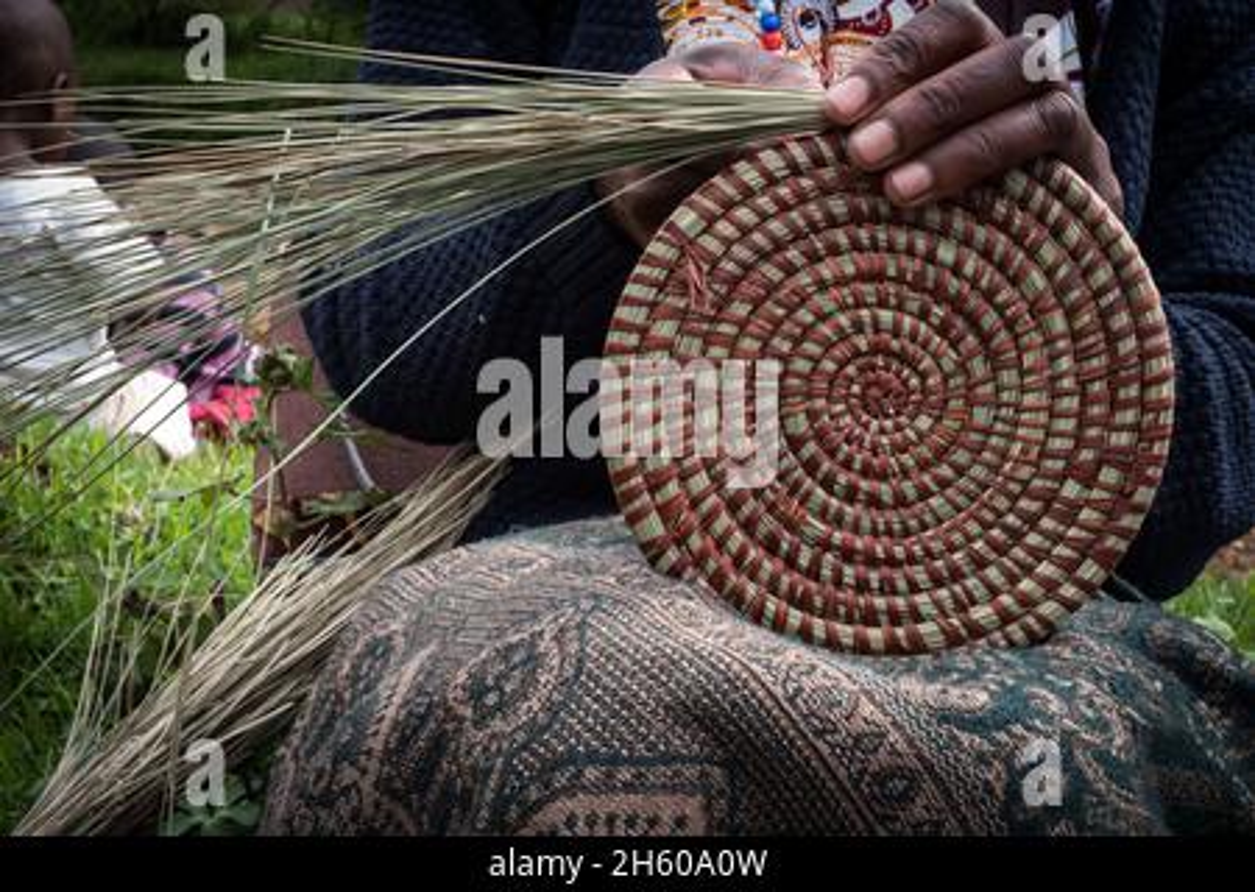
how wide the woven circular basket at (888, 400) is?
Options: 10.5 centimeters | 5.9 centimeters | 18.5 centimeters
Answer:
18.5 centimeters
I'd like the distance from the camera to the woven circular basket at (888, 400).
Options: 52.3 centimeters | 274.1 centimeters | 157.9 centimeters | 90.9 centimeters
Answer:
90.9 centimeters
